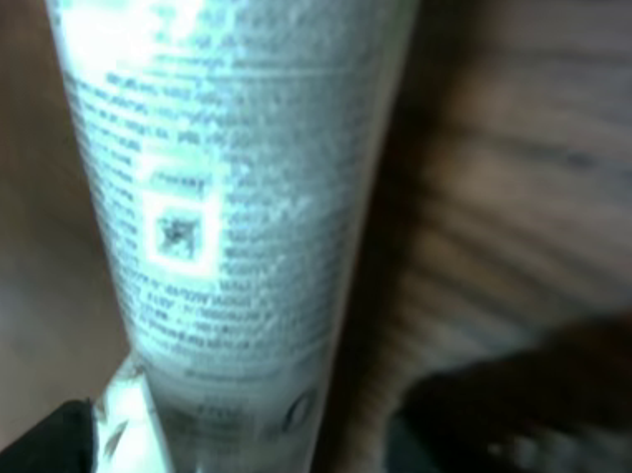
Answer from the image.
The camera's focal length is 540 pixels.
- Tell me the distance from the viewpoint to the white tube.
A: 5.1 cm
B: 10.8 cm
C: 7.4 cm
D: 3.5 cm
- A
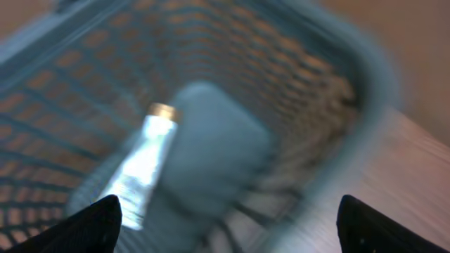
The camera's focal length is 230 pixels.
- Tell me the distance from the viewpoint to the basket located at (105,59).
A: 50.6 cm
B: 27.6 cm
- B
